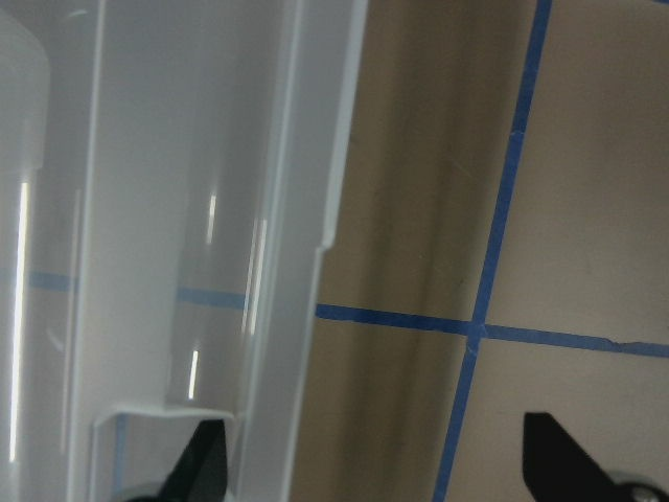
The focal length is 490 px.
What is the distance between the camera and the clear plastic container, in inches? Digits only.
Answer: 11.6
